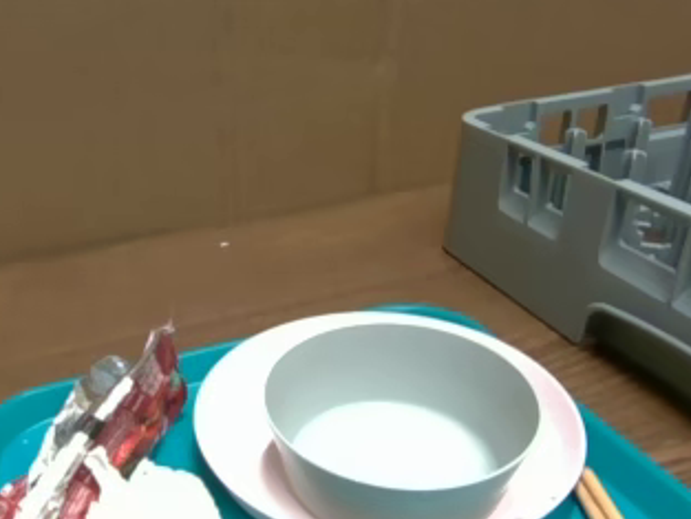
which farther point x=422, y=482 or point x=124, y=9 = point x=124, y=9
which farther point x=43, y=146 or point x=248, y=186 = point x=248, y=186
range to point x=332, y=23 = 61.1cm
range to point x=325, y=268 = 55.9cm
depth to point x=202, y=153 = 60.8cm
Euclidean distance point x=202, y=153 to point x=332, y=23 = 15.0cm
